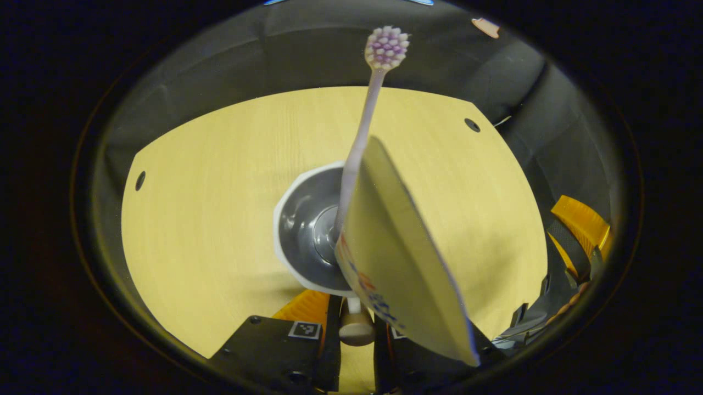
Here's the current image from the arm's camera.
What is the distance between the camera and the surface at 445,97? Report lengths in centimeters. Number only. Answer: 41.3
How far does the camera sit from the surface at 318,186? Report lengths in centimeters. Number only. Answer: 10.2
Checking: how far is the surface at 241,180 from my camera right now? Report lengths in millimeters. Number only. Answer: 222
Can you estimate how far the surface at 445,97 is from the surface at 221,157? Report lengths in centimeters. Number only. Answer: 62.7
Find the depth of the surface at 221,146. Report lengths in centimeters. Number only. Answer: 23.7
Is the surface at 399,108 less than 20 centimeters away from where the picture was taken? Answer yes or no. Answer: No
